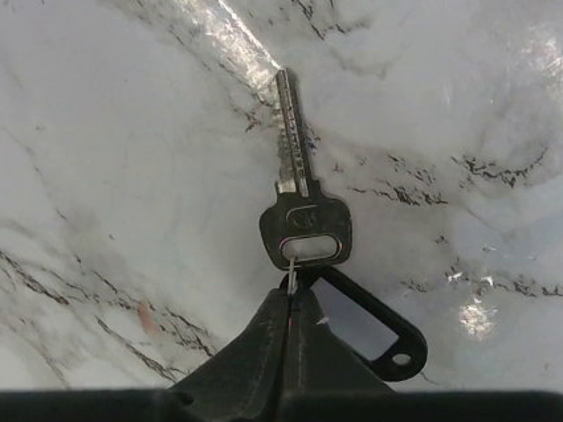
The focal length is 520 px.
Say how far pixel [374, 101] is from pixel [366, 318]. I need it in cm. roughly 6.2 centimeters
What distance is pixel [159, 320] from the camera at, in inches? roughly 6.6 inches
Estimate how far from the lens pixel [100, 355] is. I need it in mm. roughly 181 millimeters
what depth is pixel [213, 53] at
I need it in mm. roughly 131 millimeters
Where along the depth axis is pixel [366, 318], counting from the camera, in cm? roughly 14.8 centimeters
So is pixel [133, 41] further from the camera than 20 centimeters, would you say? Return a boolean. false
